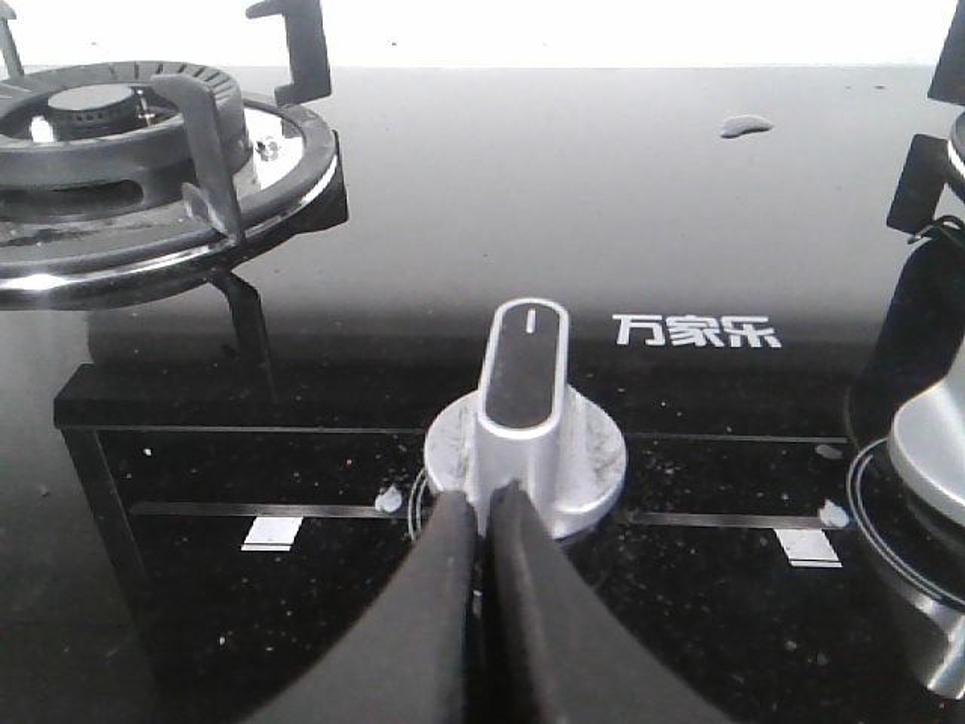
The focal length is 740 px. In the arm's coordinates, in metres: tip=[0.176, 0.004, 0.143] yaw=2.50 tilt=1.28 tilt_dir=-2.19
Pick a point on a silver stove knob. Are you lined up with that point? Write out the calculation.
Silver stove knob: at (525, 432)
Where the gripper would land if lowered straight down: (485, 658)
Error right in the image ≈ 0.009 m
Error up in the image ≈ 0.015 m
Image right, in the arm's axes = (cos(yaw), sin(yaw)) = (cos(2.50), sin(2.50)) = (-0.801, 0.598)
Image up, in the arm's axes = (-sin(yaw), cos(yaw)) = (-0.598, -0.801)
Move = error right · image right + error up · image up = 0.009 · (-0.801, 0.598) + 0.015 · (-0.598, -0.801) = (-0.016, -0.007) m
New position = tip + move = (0.176, 0.004) + (-0.016, -0.007) = (0.160, -0.003) m
Length of the move = √((-0.016)² + (-0.007)²) = 0.017 m
Lined up (within 0.02 m)? 0.017 < 0.02, so yes
